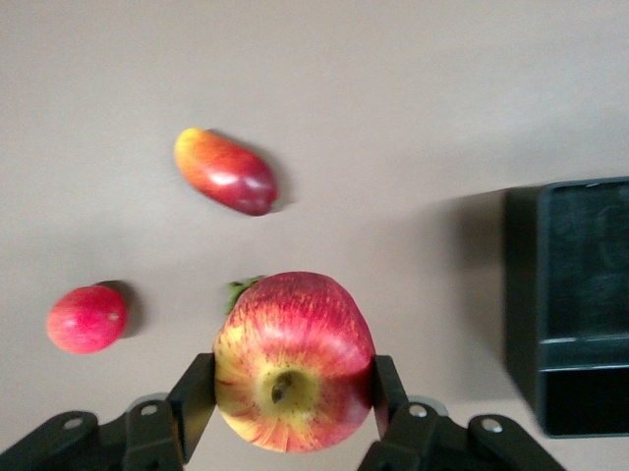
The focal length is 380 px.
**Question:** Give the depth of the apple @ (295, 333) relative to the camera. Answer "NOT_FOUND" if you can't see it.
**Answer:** 0.144 metres.

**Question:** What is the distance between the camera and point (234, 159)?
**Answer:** 0.380 metres.

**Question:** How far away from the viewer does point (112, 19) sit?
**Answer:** 0.412 metres.

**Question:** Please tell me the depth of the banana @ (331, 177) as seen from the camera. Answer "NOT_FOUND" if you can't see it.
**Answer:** NOT_FOUND

